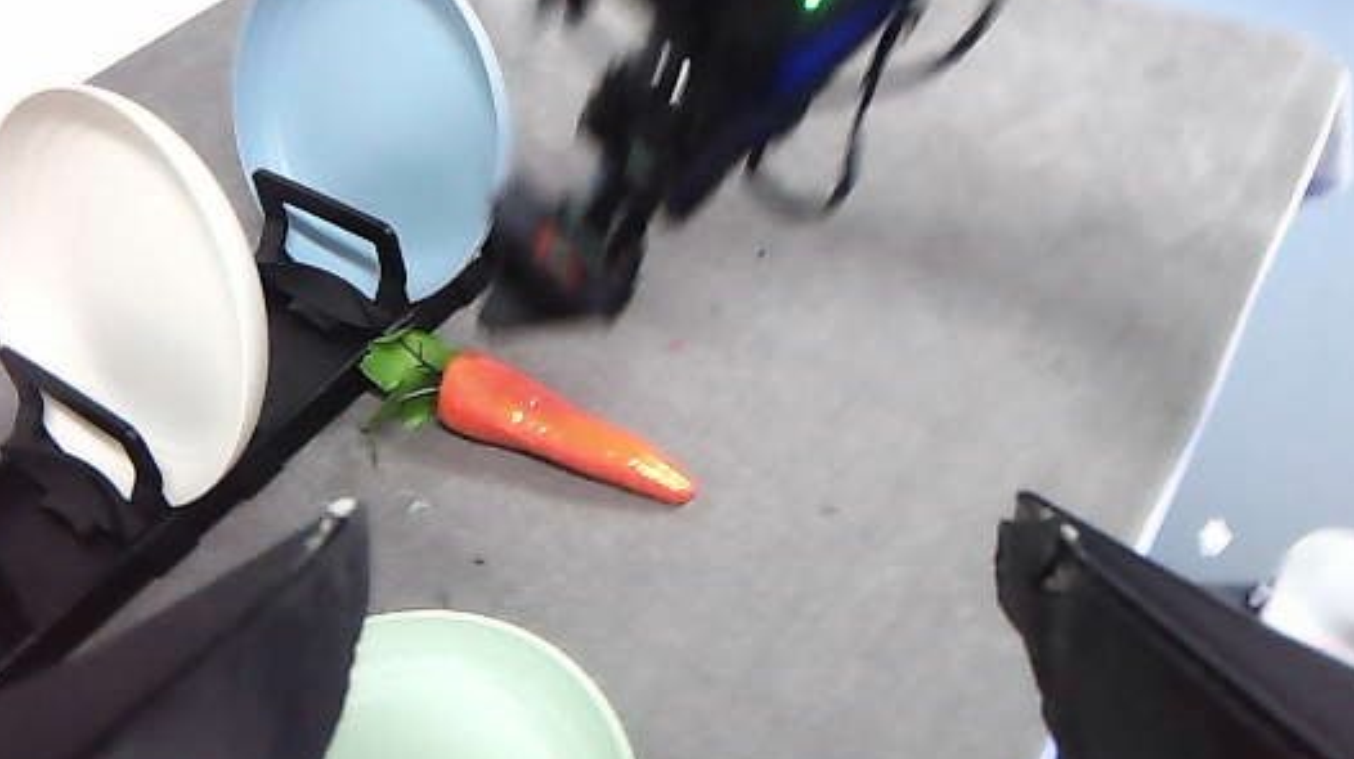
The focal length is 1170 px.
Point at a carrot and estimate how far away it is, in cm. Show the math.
Location: (490, 400)
Endpoints: (362, 362), (663, 453)
Size in the image = √((663 − 362)² + (453 − 362)²) = 314 px
Physical size ≈ 16.5 cm
Distance = focal length × physical size / size in the image = 1170 × 16.5 / 314 = 61.5 cm
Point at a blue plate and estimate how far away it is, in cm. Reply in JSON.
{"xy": [369, 81], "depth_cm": 63.7}
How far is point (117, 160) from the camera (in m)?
0.530
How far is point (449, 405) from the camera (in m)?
0.581
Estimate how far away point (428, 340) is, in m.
0.613
